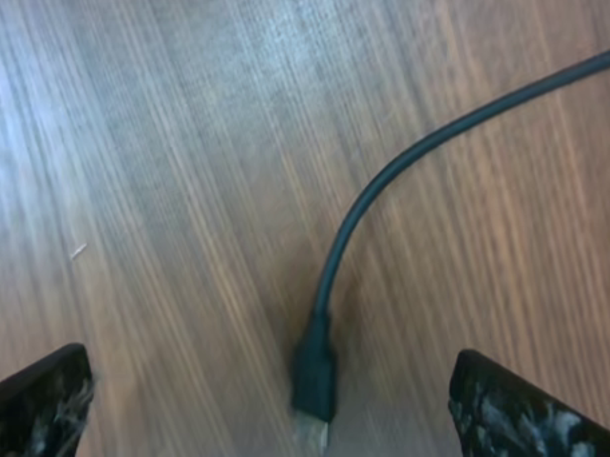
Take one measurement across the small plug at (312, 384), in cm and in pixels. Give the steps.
Physical size ≈ 1.4 cm
Opposite edges: (293, 384), (335, 384)
Apparent size = 335 - 293 = 42 px
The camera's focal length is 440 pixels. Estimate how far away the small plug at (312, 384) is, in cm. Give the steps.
Depth = focal length · physical size / apparent size = 440 · 1.4 / 42 = 14.7 cm
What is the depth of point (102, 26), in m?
0.146
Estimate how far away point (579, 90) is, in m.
0.138
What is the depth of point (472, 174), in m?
0.142
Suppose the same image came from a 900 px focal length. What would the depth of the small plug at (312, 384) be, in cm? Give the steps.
Depth = focal length · physical size / apparent size = 900 · 1.4 / 42 = 30.0 cm
